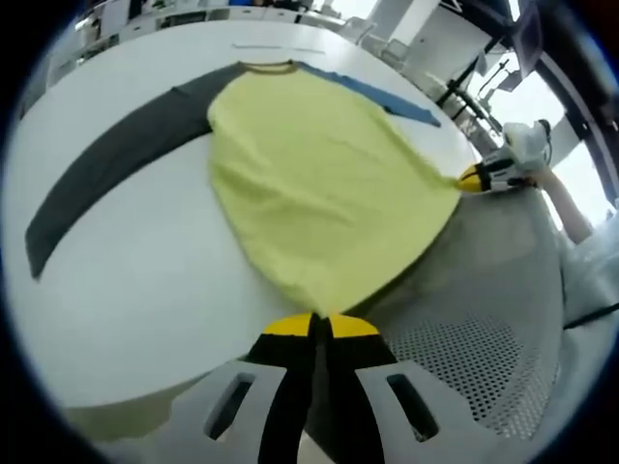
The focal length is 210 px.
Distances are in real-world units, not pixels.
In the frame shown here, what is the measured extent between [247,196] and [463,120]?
2.255 m

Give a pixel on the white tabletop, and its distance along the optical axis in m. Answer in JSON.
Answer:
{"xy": [145, 279], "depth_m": 0.113}

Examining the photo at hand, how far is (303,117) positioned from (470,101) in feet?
2.809

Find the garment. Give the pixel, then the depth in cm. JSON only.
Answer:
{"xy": [318, 184], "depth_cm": 20.9}

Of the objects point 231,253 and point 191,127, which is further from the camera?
point 191,127

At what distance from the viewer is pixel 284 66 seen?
1.069ft

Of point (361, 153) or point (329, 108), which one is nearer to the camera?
point (361, 153)

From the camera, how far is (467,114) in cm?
138.1

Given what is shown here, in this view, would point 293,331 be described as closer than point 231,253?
Yes

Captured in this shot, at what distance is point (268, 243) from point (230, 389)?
123 mm

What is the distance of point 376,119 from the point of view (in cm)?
32.3

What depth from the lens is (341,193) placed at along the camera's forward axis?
0.703 ft

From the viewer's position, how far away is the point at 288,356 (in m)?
0.071

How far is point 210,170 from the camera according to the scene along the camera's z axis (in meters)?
0.171

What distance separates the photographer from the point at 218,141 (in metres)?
0.178

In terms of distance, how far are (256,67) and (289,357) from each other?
436 mm

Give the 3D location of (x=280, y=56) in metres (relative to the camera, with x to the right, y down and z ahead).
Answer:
(-0.089, -0.409, 0.361)

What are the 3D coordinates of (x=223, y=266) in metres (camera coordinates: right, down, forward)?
(-0.072, 0.030, 0.143)

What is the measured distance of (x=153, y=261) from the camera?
121 millimetres
